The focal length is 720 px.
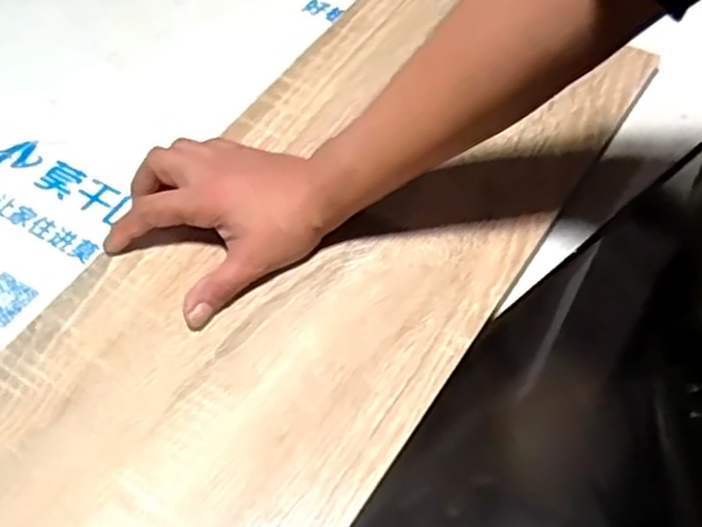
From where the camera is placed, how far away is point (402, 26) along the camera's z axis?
0.605 metres

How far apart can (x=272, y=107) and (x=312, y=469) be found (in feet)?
0.926

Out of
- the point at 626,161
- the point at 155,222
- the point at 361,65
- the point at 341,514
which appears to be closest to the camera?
the point at 341,514

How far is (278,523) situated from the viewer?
0.364 metres

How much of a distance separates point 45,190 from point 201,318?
0.180 meters

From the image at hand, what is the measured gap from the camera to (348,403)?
1.325ft

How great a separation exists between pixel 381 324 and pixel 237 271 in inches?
3.65

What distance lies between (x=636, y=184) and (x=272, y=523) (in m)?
0.335

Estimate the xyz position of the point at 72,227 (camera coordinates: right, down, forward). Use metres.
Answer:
(-0.195, -0.024, 0.500)

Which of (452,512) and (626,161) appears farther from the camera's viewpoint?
(452,512)

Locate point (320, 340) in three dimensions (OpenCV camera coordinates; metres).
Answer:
(-0.019, 0.047, 0.427)

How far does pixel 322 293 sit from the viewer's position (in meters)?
0.448

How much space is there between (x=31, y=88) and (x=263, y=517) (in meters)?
0.404

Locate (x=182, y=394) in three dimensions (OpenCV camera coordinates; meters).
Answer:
(-0.098, 0.077, 0.410)

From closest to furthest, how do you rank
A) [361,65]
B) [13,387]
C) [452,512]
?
[13,387], [361,65], [452,512]

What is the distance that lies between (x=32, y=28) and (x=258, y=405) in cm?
41.6

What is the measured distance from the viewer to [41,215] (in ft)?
1.662

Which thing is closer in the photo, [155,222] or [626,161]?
[155,222]

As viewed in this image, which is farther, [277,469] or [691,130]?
[691,130]

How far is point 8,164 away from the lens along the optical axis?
0.536m

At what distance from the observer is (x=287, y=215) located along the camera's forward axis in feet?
1.452

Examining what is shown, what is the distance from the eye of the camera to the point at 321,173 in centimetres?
44.8

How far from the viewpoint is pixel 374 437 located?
393 millimetres
